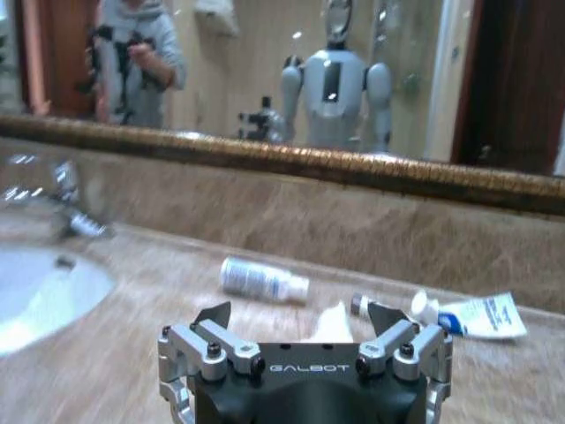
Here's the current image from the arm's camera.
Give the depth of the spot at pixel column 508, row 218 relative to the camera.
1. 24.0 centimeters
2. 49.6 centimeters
2
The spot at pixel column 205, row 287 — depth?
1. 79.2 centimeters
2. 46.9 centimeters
2
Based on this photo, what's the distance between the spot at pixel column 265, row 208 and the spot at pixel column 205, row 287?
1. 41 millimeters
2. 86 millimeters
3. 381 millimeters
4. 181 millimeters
4
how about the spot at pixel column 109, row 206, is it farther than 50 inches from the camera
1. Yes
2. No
2
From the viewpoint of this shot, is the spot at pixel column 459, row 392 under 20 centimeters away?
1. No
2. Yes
1
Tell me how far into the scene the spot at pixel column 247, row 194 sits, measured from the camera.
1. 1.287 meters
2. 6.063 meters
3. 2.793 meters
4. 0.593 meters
4
